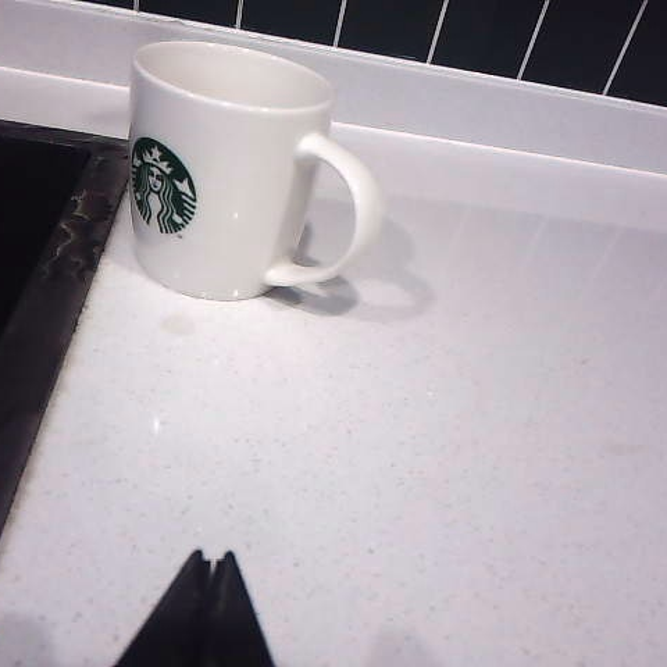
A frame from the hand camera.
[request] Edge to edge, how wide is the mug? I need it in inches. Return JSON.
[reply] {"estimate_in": 3.9}
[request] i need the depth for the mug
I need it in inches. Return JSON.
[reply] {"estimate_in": 9.4}
